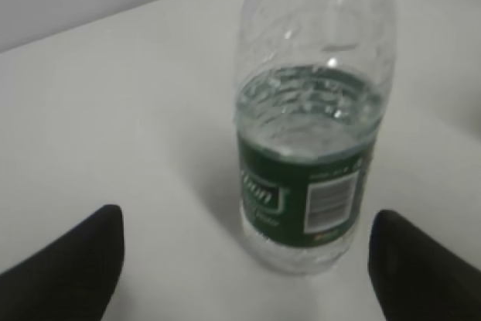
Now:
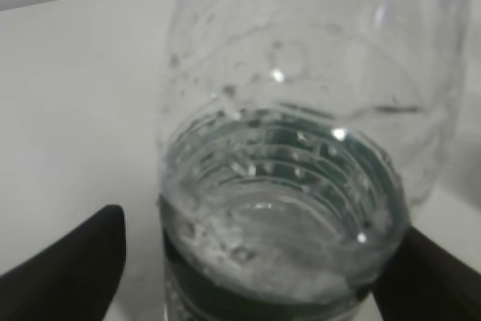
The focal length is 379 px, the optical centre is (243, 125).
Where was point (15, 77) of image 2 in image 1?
[122, 63]
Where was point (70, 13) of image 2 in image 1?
[153, 10]
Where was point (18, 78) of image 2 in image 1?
[124, 63]
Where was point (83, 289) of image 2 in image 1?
on the gripper
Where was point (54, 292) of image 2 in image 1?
on the gripper
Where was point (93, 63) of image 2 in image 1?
[175, 47]
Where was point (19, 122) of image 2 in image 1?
[129, 93]
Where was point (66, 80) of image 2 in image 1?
[157, 62]
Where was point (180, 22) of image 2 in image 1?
[240, 8]
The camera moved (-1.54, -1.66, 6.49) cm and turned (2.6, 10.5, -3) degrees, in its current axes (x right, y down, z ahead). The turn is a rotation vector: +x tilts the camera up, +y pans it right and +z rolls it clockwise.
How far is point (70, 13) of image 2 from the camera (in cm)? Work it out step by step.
Same point in image 1: (153, 10)
Lens distortion: small
Without the rotation = (153, 10) rotated by (-2.6, -10.5, 3) degrees = (83, 16)
Parallax in x = 83 − 70 = 13 px
Pixels from centre = 83 − 243 = -160 px
Depth = (focal length × move right − pixels from centre × move ahead) ÷ parallax = (379 × (-1.54) − (-160) × 6.49) ÷ 13 = (-583.66 − (-1038.4)) ÷ 13 = 454.74 ÷ 13 = 35.0 cm
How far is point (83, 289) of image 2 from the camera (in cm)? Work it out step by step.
Same point in image 1: it moves with the camera, so can't triangulate
Depth by eye ≈ 9.2 cm
